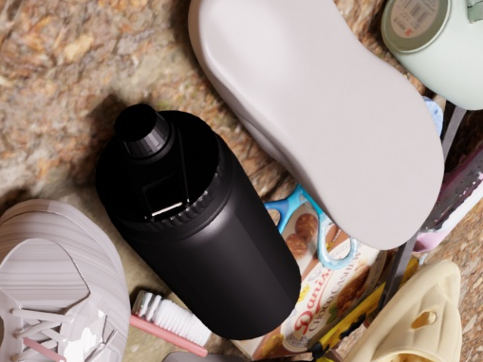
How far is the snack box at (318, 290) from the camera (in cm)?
79.0
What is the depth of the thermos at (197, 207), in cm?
57.2
